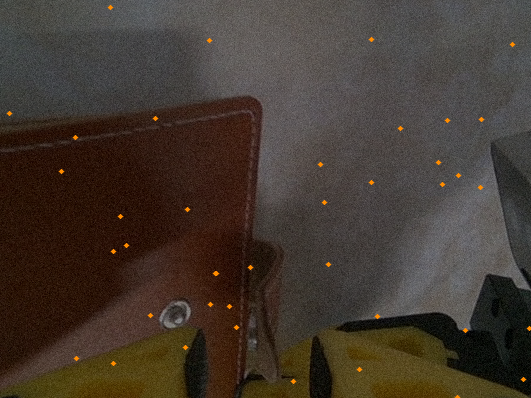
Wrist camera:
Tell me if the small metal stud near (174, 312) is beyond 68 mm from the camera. Yes.
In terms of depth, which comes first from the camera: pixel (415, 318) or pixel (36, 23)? Pixel (36, 23).
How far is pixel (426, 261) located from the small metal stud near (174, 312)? 152 mm.
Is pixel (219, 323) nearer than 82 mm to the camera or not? No.
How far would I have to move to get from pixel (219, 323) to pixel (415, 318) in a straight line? 67 mm.
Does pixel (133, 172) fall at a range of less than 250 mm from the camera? Yes.
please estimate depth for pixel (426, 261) 236 mm.
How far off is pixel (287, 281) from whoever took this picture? 169 mm.
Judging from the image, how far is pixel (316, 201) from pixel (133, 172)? 79 mm.
